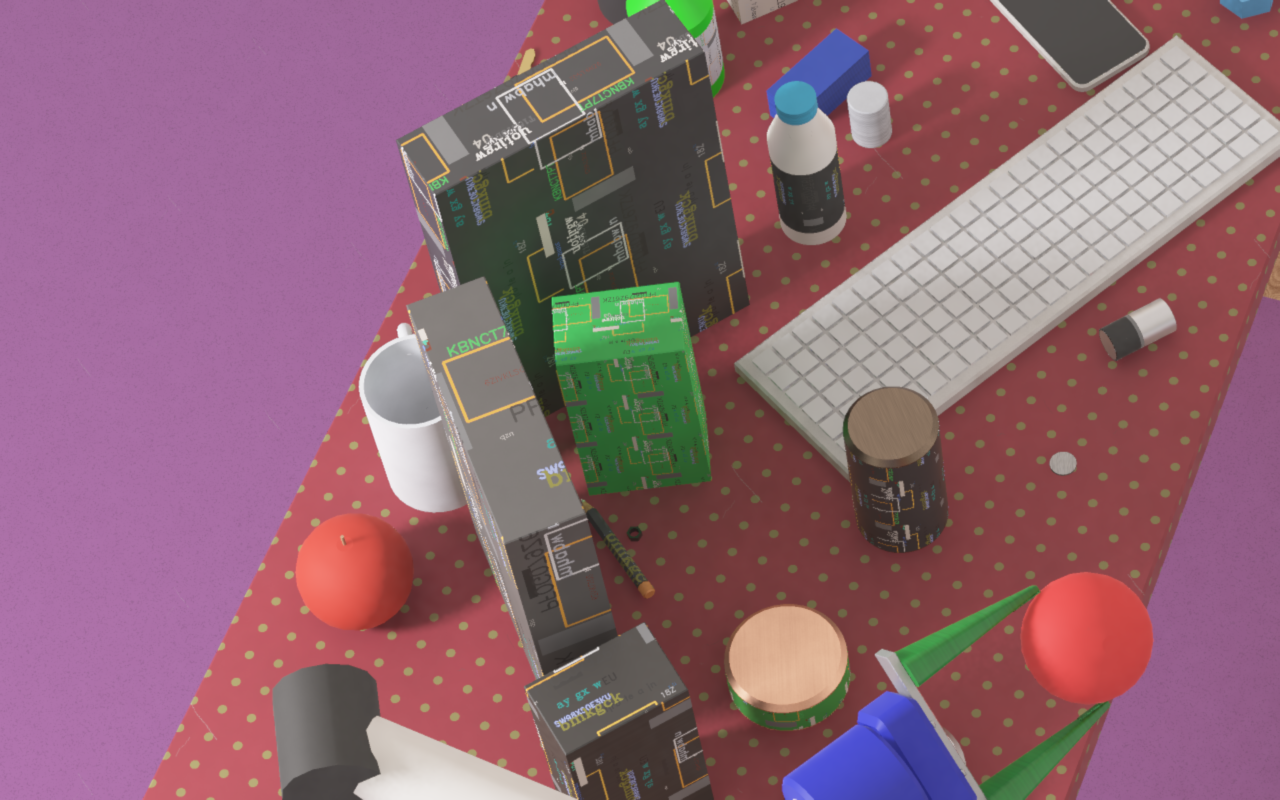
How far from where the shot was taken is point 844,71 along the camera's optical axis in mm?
2936

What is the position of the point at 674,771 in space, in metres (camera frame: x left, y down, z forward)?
(-0.023, 0.246, 2.578)

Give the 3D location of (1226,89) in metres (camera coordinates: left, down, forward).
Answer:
(-0.438, -0.232, 2.904)

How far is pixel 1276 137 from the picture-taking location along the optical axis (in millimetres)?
2875

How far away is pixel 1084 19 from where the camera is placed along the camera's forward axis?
2964 mm

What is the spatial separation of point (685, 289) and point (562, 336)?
0.17m

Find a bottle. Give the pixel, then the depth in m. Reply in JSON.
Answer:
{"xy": [805, 167], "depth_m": 2.810}

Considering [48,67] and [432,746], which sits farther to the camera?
[48,67]

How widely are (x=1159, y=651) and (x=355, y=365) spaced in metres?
0.88

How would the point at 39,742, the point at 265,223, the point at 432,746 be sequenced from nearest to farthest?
the point at 432,746, the point at 39,742, the point at 265,223

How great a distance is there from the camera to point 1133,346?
2.79 m

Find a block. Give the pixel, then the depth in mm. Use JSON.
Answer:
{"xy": [828, 71], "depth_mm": 2938}

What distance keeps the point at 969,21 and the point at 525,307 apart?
48.1 centimetres

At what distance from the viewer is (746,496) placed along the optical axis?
2.78m

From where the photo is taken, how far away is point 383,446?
275.2 centimetres

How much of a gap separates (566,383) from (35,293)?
1.52m

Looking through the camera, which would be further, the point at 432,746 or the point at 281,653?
the point at 281,653

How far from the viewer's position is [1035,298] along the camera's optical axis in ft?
9.25

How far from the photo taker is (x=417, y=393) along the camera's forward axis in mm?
2808
